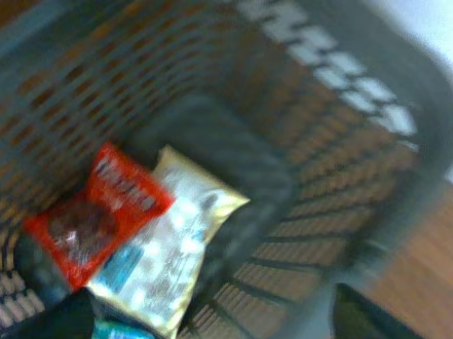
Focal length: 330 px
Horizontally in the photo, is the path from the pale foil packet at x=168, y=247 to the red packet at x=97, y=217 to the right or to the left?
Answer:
left
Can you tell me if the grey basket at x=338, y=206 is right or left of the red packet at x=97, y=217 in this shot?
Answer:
right
